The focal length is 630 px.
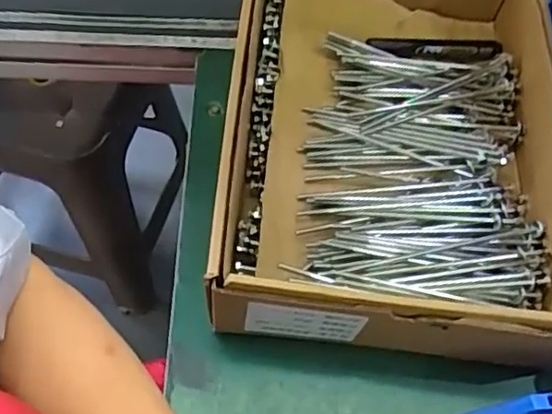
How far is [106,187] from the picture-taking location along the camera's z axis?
1.100 metres

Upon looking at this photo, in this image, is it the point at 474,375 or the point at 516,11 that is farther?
the point at 516,11

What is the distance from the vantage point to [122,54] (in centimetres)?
65.5

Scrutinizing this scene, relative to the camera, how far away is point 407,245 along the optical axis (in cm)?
49.0

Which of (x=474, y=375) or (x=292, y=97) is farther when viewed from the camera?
(x=292, y=97)

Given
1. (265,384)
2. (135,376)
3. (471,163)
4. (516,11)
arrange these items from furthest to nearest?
(516,11) > (471,163) > (265,384) > (135,376)

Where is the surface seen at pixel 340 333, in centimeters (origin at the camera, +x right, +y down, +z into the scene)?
(4.6, 9.1, 46.1)

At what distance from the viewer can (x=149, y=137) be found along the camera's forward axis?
52.06 inches

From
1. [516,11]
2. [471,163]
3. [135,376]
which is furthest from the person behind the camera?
[516,11]

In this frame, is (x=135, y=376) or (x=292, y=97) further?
(x=292, y=97)

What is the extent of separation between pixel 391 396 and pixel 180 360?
16.2 cm

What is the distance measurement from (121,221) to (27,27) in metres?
0.558

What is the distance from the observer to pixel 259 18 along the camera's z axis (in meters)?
0.584

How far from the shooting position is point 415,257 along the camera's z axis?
0.483 metres

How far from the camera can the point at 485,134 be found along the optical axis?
1.827ft

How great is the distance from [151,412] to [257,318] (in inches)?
5.53

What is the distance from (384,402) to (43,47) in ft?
1.573

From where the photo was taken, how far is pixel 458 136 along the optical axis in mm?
551

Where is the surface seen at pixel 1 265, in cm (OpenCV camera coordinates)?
(-13.8, 2.9, 31.2)

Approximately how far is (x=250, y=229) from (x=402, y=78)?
0.204 m

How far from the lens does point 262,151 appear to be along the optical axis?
53.2 centimetres

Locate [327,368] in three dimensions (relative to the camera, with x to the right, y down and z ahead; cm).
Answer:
(3.9, 12.3, 49.1)

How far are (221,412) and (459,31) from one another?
1.414ft
